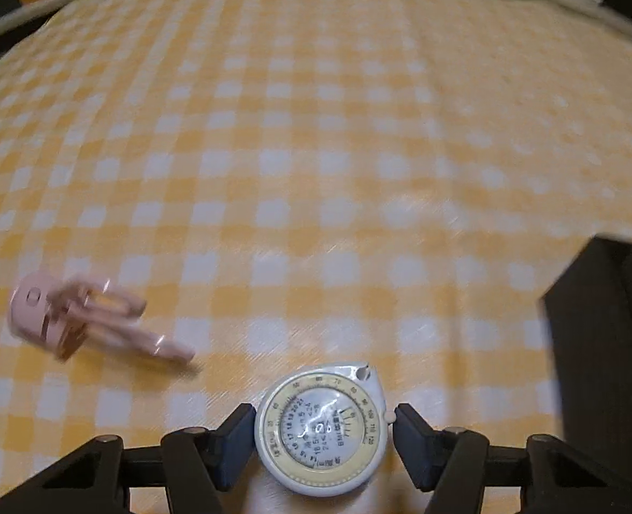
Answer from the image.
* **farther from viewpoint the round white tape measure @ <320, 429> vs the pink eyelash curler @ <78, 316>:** pink eyelash curler
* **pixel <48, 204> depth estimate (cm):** 25.4
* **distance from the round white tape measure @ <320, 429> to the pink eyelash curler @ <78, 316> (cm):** 15.4
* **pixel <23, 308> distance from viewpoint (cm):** 21.3
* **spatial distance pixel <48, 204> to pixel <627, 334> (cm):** 37.8
